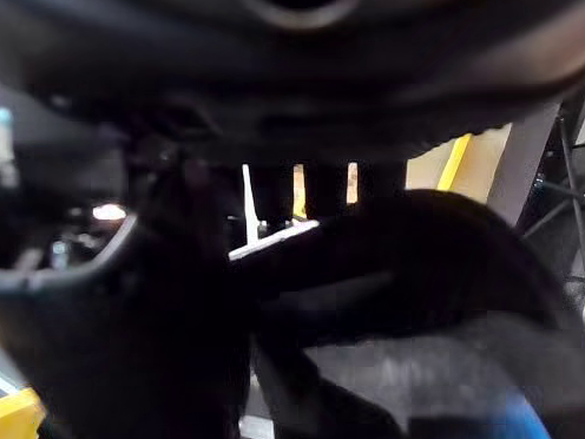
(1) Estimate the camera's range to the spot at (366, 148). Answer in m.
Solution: It's 0.065 m away.
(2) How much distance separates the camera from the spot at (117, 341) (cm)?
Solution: Its depth is about 5.9 cm.
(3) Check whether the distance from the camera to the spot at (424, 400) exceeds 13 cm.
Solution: No.
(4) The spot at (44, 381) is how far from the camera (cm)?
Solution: About 5.9 cm.
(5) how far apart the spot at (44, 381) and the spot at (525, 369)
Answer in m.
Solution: My estimate is 0.087 m.
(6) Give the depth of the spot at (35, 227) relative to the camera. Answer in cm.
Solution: The spot at (35, 227) sits about 5.9 cm away.
